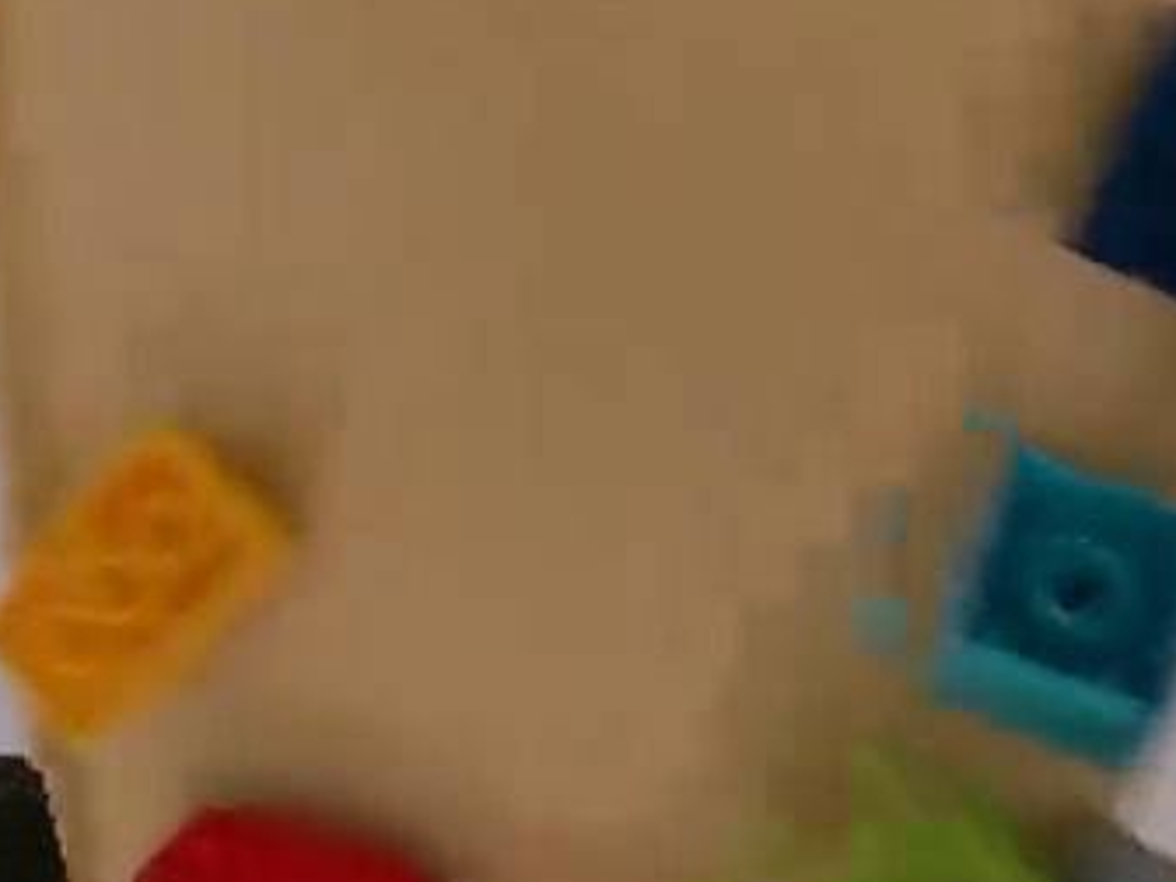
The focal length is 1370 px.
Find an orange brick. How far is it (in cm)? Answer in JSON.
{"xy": [138, 582], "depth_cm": 24.7}
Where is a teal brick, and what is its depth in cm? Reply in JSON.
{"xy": [1079, 600], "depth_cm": 18.7}
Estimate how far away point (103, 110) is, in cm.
25.1
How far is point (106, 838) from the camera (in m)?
0.288
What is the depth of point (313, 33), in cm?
23.4
